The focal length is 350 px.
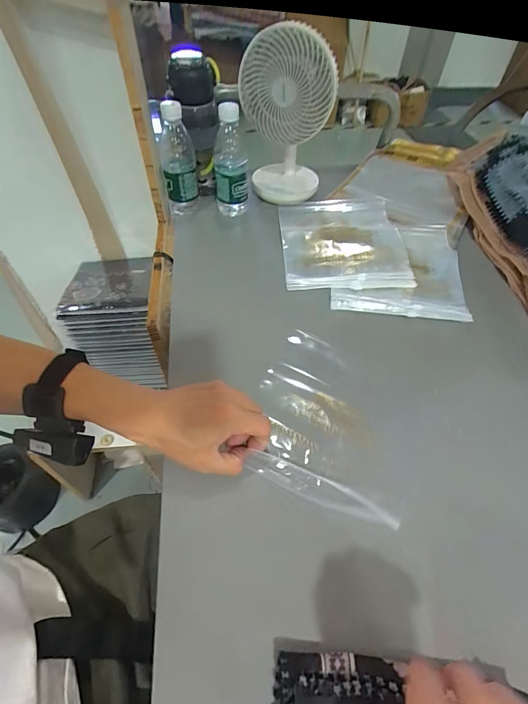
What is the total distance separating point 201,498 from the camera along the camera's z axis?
37.8 cm

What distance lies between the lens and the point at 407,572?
0.316m

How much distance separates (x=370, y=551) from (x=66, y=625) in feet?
0.997

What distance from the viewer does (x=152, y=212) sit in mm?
663

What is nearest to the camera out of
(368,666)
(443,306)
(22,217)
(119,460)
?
(368,666)

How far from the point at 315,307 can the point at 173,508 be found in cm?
33.2

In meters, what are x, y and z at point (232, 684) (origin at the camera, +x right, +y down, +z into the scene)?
(-0.030, 0.316, 0.334)

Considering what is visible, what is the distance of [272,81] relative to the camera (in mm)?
561

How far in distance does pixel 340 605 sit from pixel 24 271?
835 mm

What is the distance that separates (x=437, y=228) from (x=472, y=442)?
41.4 centimetres

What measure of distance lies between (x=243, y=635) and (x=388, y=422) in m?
0.266

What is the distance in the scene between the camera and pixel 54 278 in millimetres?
763

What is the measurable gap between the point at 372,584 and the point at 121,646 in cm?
27.7

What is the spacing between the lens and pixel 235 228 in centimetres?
63.9

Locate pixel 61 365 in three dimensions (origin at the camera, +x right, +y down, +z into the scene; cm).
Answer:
(-19.3, 1.3, 33.6)

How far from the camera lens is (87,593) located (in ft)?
1.309

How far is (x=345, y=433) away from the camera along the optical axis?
0.403m

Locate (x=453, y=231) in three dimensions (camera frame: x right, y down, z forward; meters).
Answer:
(0.339, -0.216, 0.629)

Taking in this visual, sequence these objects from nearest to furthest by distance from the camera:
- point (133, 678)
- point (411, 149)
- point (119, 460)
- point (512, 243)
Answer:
point (133, 678), point (512, 243), point (411, 149), point (119, 460)

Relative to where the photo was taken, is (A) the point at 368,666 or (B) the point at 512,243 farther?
(B) the point at 512,243

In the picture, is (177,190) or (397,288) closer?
(397,288)

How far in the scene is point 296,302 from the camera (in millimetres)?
537

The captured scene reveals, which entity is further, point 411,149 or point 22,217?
point 411,149
